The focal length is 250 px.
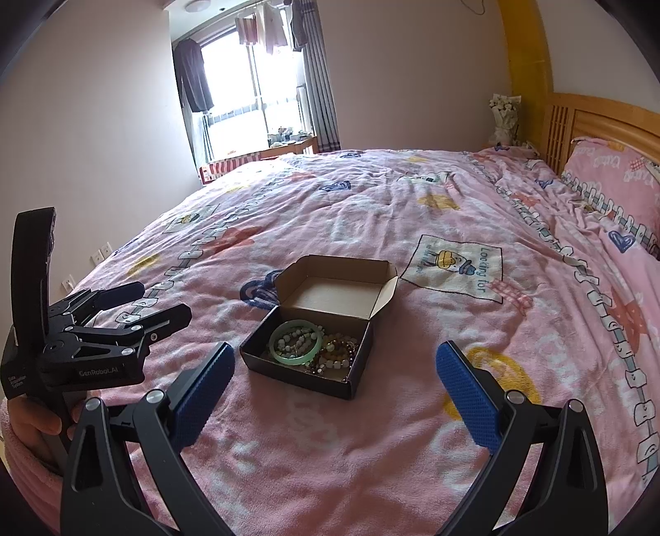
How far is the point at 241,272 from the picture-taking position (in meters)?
0.498

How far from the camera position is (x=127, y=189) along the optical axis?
1342 millimetres

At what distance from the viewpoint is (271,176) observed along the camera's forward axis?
3.641 feet

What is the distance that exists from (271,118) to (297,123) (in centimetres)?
32.8

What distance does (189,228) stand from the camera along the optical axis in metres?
0.752

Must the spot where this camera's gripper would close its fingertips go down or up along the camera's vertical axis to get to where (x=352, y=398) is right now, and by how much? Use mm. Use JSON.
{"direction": "down", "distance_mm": 109}

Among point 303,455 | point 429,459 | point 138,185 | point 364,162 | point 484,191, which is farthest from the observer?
point 138,185

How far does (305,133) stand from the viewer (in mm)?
2273

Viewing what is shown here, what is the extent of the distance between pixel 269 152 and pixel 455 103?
161.8 cm

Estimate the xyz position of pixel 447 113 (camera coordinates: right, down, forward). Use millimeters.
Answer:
(871, -1202, 1505)

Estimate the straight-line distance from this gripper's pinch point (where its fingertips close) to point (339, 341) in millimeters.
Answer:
218

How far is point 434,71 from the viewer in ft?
4.435

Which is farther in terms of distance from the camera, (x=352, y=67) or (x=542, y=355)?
(x=352, y=67)

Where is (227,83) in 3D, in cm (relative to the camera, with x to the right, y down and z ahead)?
(-126.7, -227.7, 223.8)

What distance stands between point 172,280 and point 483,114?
2.148 meters

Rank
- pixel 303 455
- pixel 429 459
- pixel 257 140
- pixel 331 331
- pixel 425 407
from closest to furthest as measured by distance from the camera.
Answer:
pixel 429 459 < pixel 303 455 < pixel 425 407 < pixel 331 331 < pixel 257 140

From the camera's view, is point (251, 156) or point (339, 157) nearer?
point (339, 157)

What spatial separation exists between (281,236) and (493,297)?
1.560 feet

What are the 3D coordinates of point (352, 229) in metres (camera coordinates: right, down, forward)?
(0.046, -0.099, 0.591)

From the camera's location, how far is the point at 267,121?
98.22 inches

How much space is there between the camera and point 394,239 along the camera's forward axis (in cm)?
52.5

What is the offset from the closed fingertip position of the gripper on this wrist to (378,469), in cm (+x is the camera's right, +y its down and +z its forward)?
(4.4, 15.8, 6.1)

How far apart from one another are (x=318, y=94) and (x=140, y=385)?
2.640 metres

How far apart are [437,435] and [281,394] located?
0.187 meters

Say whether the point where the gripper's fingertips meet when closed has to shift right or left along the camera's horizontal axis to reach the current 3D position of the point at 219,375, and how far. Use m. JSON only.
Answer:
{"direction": "left", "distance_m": 0.046}

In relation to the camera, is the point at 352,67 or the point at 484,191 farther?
the point at 352,67

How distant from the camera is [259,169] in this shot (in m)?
1.308
